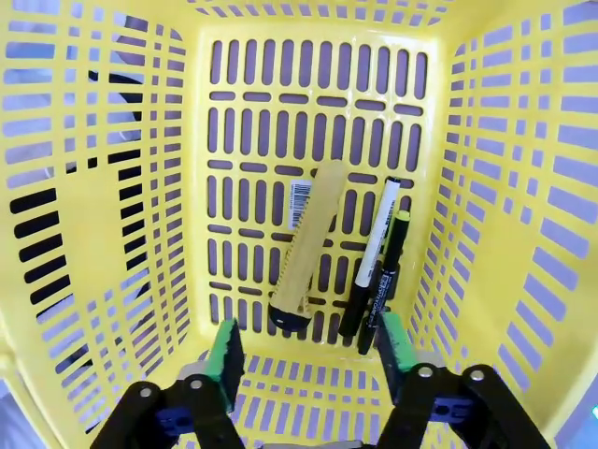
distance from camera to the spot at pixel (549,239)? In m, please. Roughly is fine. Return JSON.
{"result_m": 0.11}

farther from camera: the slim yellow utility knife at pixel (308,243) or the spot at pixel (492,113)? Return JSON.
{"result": "slim yellow utility knife at pixel (308,243)"}

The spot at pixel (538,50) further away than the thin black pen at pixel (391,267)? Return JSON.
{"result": false}

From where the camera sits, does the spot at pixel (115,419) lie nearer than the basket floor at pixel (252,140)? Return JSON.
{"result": true}

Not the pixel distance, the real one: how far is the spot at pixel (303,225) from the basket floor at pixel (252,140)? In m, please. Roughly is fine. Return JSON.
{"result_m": 0.08}

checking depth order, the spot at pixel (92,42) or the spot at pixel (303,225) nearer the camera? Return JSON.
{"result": "spot at pixel (92,42)"}

